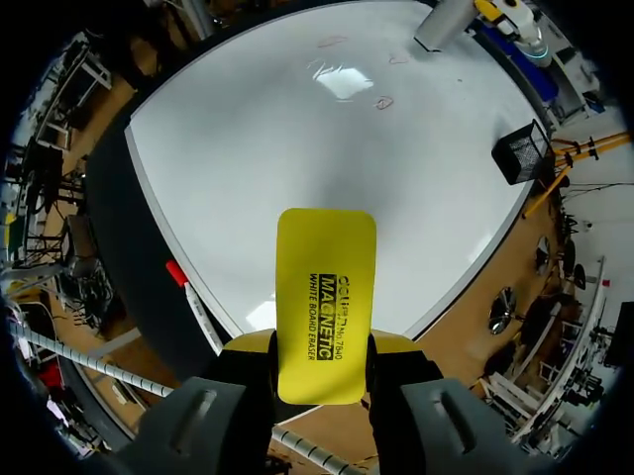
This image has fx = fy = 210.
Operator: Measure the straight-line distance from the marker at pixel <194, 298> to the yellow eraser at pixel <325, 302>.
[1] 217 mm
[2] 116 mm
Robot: 1
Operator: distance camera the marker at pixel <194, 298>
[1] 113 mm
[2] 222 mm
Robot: 2
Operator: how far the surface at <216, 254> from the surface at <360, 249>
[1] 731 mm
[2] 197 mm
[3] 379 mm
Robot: 2
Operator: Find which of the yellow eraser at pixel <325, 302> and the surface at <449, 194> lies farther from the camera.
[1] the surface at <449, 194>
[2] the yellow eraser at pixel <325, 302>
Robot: 1
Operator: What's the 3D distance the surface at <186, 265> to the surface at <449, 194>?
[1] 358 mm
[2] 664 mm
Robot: 1
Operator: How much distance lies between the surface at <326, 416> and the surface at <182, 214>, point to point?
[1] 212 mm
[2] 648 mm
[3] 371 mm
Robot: 3
